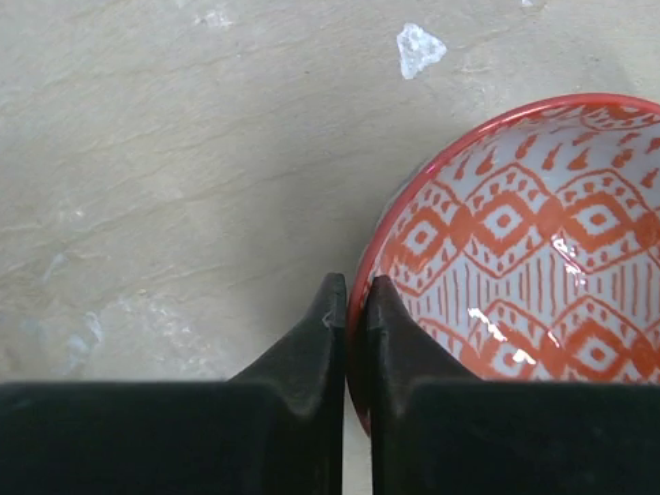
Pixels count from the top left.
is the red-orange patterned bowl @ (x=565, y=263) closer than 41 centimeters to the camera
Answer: yes
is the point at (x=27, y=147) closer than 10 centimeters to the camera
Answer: no
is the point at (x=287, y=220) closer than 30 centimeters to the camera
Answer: yes
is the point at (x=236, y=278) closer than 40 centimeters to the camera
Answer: yes
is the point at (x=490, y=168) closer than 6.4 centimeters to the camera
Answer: no
